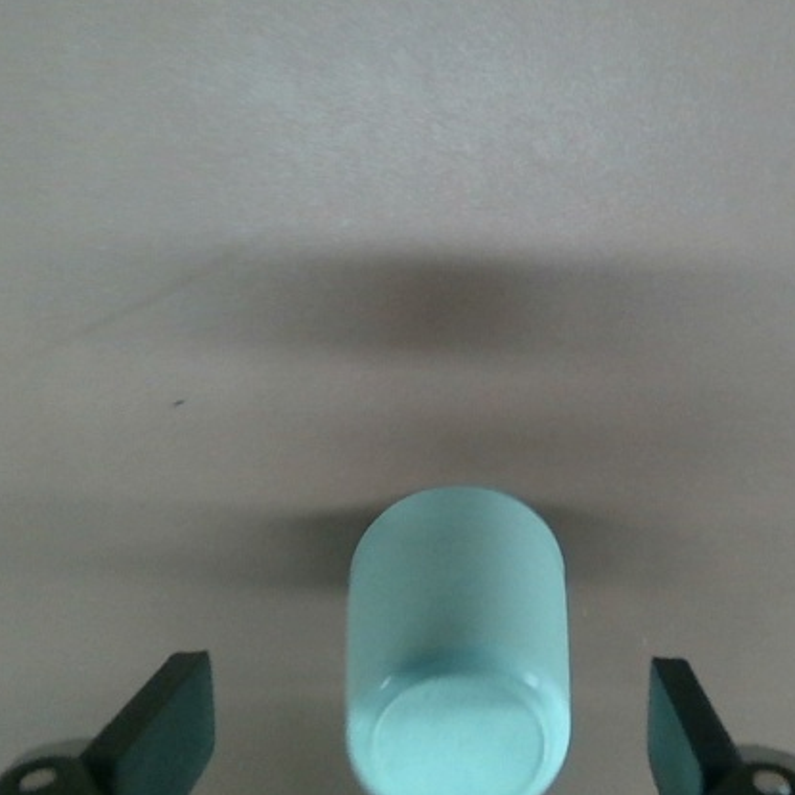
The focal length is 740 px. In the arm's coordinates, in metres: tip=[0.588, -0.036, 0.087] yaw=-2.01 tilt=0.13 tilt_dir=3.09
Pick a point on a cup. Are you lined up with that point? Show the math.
Cup: at (454, 681)
Where the gripper would land: (439, 638)
Error right in the picture ≈ 0.003 m
Error up in the picture ≈ -0.005 m
Picture right, in the arm's axes = (cos(yaw), sin(yaw)) = (cos(-2.01), sin(-2.01)) = (-0.425, -0.905)
Picture up, in the arm's axes = (-sin(yaw), cos(yaw)) = (0.905, -0.425)
Move = error right × picture right + error up × picture up = 0.003 × (-0.425, -0.905) + (-0.005) × (0.905, -0.425) = (-0.006, -0.001) m
Goal = tip + move = (0.588, -0.036) + (-0.006, -0.001) = (0.582, -0.037) m
Length of the move = √((-0.006)² + (-0.001)²) = 0.006 m
Lined up (within 0.02 m)? 0.006 < 0.02, so yes
